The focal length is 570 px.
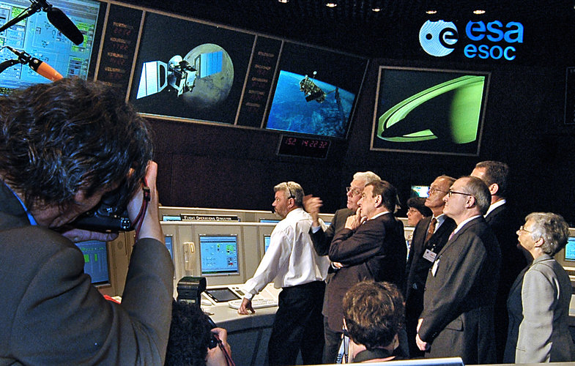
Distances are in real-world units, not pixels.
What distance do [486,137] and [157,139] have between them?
3620 mm

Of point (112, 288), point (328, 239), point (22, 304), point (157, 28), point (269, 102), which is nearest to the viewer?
point (22, 304)

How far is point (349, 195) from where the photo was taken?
163 inches

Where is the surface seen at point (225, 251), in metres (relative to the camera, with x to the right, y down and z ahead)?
(-0.41, 0.46, 3.80)

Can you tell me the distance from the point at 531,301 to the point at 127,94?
348cm

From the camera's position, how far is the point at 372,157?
6.40 m

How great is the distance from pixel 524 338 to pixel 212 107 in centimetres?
343

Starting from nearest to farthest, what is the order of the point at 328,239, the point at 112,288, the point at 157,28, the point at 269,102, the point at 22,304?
the point at 22,304 < the point at 112,288 < the point at 328,239 < the point at 157,28 < the point at 269,102

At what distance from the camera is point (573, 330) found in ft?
14.0

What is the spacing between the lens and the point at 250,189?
5.97 metres

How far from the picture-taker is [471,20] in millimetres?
6188

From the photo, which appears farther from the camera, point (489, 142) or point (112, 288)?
point (489, 142)

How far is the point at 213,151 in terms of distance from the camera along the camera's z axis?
5695 millimetres

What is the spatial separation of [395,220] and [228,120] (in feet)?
8.38

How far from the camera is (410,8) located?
548 cm

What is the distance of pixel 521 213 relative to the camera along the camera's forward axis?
21.3 ft

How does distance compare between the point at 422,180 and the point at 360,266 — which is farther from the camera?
the point at 422,180

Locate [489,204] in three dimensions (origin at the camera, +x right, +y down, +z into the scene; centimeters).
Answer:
(106, 11, 299)

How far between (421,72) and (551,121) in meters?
1.62

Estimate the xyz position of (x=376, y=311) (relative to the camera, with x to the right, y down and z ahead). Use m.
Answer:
(0.32, 0.47, 2.09)

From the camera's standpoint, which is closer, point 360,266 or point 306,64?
point 360,266

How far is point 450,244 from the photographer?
289cm

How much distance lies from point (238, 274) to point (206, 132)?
6.80 ft
